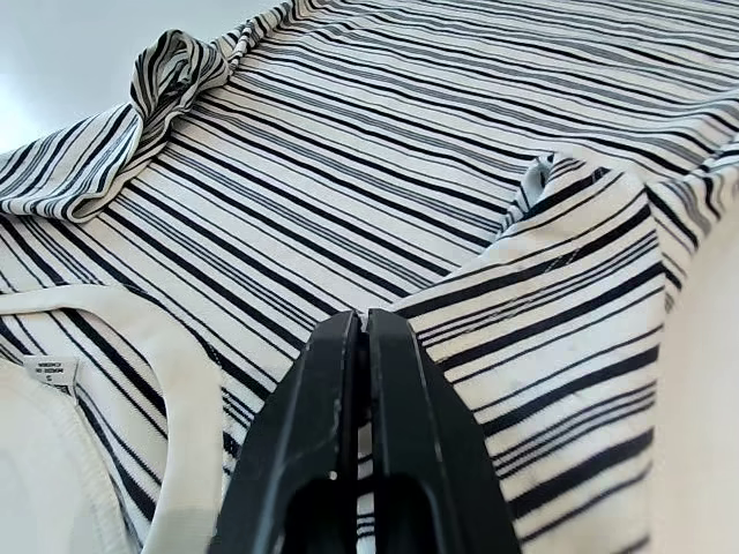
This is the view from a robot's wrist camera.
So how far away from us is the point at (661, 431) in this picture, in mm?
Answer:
It's about 94 millimeters away.
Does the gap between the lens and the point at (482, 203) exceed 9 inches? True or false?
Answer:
false
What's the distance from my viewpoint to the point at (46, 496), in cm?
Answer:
10 centimeters from the camera.
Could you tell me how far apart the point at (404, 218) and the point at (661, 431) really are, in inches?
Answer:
My estimate is 4 inches.
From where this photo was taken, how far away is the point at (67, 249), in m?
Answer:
It's roughly 0.16 meters from the lens.
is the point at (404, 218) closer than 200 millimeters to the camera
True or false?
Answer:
true
